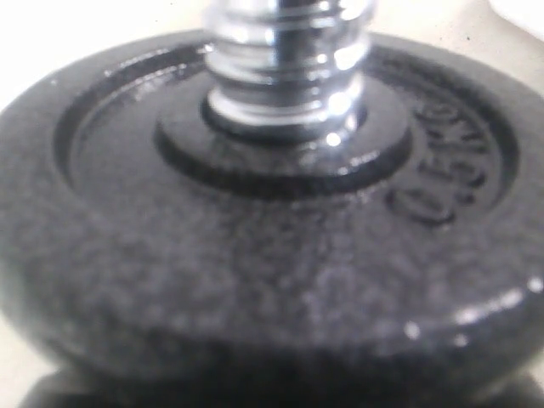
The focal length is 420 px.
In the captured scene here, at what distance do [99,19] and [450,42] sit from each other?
1.207ft

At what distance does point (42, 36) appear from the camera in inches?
17.96

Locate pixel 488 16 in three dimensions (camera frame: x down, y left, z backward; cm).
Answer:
(-12.9, -16.7, -32.4)

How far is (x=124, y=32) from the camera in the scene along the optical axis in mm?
498

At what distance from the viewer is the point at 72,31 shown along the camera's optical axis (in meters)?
0.468

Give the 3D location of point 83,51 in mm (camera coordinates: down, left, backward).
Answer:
(-155, 217, -491)

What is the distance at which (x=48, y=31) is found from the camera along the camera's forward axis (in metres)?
0.455

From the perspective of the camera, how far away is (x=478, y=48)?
12.44 inches

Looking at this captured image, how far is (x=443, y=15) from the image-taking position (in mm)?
341

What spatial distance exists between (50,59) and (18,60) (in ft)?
0.105

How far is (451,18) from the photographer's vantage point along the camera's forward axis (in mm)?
337

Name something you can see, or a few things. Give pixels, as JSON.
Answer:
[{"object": "disc", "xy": [256, 273]}, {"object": "bar", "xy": [289, 67]}]

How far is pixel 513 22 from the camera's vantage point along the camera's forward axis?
313 millimetres

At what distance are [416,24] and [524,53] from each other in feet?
0.287

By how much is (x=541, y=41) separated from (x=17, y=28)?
1.566ft
